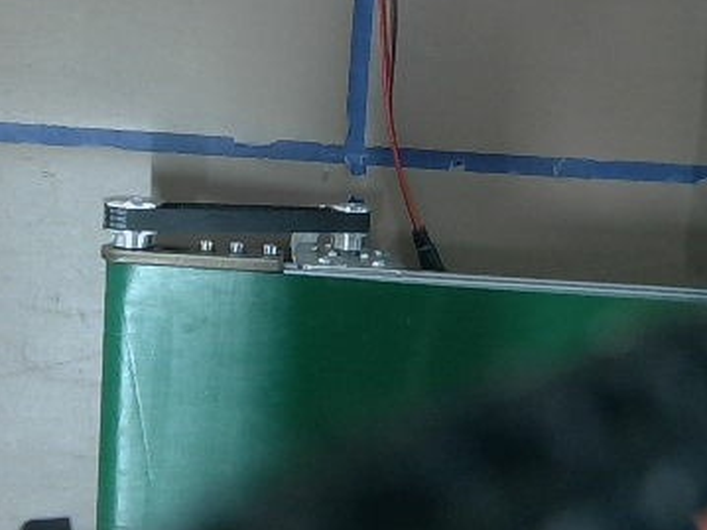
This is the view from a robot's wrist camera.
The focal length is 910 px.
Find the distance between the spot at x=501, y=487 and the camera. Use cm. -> 11.0 cm.
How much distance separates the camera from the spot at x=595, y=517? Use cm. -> Estimated at 11.2 cm.
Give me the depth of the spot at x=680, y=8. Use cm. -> Estimated at 46.8 cm.
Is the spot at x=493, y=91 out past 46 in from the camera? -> No
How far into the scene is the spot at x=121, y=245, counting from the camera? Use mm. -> The camera is 401 mm from the spot at x=121, y=245.
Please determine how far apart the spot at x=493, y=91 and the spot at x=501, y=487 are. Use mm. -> approx 380 mm
